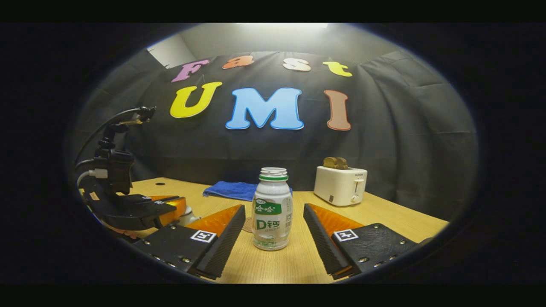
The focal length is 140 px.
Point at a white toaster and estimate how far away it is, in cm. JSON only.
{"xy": [340, 183], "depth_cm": 36.8}
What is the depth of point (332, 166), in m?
0.42
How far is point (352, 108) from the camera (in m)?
0.56
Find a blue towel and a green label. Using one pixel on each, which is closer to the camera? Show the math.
Blue towel: pixel (232, 190), depth ≈ 48.7 cm
Green label: pixel (266, 208), depth ≈ 17.0 cm
Comparison: 17.0 < 48.7
Closer: green label
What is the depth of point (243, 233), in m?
0.24
